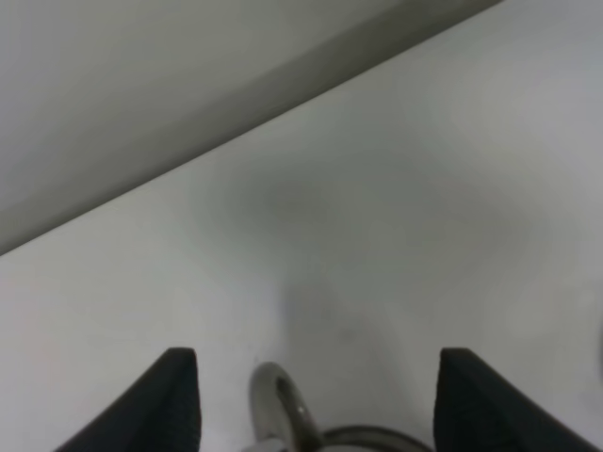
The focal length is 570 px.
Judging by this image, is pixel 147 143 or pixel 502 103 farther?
pixel 147 143

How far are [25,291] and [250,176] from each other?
142 millimetres

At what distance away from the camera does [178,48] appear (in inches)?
12.26

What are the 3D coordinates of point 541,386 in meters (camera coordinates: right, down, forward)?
(0.100, 0.068, 0.241)

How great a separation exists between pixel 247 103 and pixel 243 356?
17.9 cm

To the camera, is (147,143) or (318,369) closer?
(318,369)

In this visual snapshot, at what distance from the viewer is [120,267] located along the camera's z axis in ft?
1.02

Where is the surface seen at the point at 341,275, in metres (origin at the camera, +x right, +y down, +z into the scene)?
(0.020, 0.025, 0.276)

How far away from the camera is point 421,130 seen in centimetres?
28.5

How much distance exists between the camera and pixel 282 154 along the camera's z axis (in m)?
0.30

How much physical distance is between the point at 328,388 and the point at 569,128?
0.16 m

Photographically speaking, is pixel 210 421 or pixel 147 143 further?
pixel 147 143

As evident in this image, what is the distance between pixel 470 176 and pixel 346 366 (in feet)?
0.35

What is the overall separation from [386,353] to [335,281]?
0.04m

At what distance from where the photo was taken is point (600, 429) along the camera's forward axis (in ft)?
0.76

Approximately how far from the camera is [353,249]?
278 millimetres

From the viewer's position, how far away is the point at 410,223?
27.4cm

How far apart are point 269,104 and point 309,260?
0.504 ft

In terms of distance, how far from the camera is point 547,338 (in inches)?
9.65

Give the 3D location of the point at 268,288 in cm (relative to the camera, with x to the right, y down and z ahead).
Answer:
(-1.6, 3.2, 28.4)

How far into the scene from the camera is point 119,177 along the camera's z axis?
1.328ft
